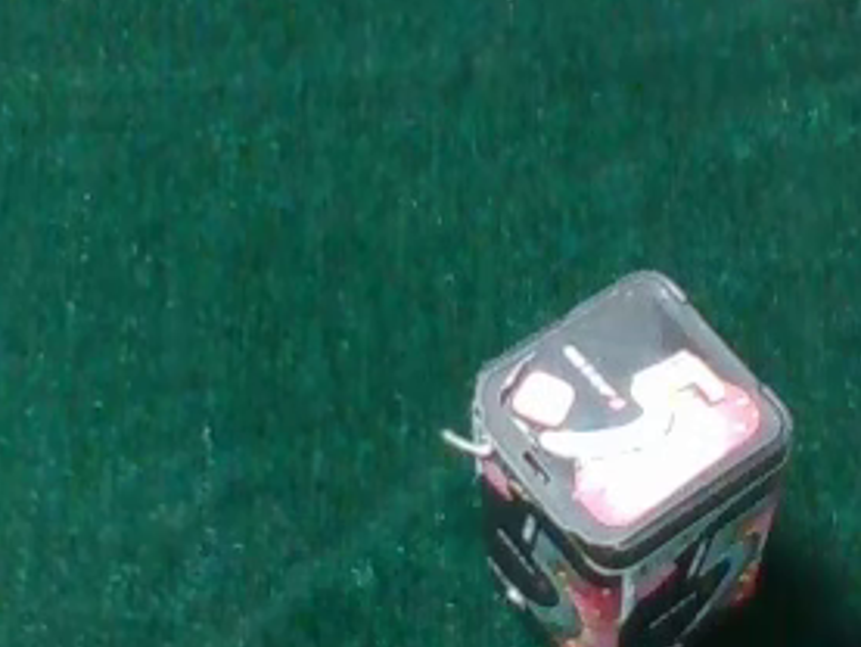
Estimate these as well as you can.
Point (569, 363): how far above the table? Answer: 81 millimeters
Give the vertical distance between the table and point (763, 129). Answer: 0 millimeters
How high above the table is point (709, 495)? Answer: 80 millimeters
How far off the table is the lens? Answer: 365 millimeters
